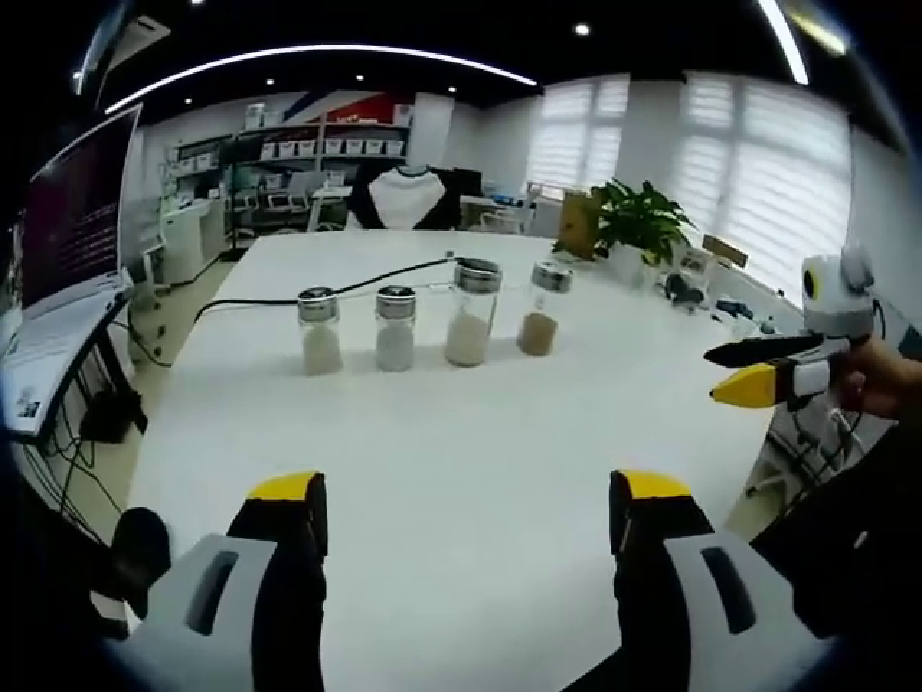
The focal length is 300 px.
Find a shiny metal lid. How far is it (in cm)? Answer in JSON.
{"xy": [319, 306], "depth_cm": 28.3}
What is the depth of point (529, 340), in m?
0.423
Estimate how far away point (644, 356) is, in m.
0.482
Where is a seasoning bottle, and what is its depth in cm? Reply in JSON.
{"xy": [552, 280], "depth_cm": 37.8}
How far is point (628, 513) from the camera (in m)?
0.076
